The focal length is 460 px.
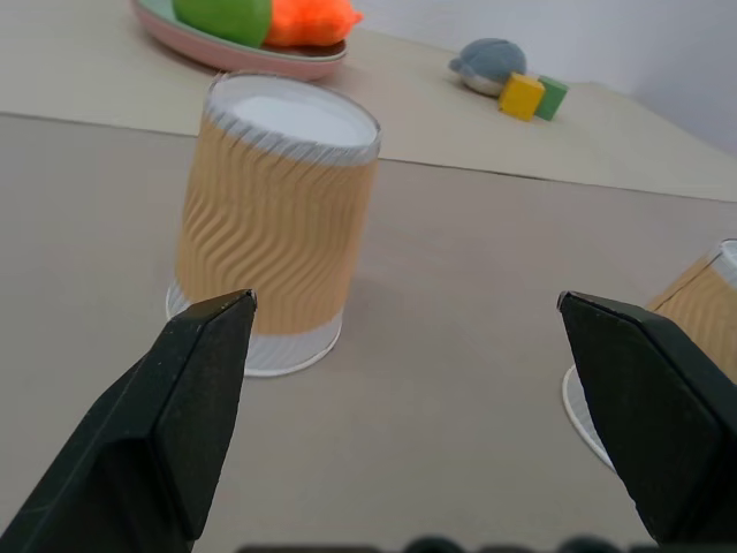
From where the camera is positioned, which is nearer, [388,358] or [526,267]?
[388,358]

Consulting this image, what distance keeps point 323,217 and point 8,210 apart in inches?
5.81

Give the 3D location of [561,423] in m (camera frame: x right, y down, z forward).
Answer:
(0.082, 0.061, 0.191)

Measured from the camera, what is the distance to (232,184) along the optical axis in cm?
13.2

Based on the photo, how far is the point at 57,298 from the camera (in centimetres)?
16.5

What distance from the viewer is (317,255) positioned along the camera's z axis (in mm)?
153

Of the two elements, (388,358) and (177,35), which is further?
(177,35)

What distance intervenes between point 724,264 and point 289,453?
16.6 centimetres

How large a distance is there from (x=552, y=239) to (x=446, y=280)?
12.1 cm

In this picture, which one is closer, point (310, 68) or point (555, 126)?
point (310, 68)

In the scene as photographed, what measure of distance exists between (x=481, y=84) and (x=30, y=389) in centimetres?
55.8

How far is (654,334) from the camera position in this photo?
0.238ft

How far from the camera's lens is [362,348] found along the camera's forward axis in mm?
191

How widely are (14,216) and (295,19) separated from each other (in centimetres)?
32.0

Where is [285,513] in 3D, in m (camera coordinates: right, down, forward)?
(-0.024, 0.068, 0.130)

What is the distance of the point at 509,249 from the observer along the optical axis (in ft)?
0.960

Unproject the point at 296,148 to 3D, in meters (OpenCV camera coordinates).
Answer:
(-0.020, -0.037, 0.129)

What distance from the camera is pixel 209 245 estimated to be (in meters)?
0.143

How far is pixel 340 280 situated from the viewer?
17.1cm

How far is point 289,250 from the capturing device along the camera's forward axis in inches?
5.80

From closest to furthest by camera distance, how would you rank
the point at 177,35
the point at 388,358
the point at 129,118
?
the point at 388,358 → the point at 129,118 → the point at 177,35

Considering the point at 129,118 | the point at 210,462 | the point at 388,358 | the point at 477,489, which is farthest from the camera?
the point at 129,118

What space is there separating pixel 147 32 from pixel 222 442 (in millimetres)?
438
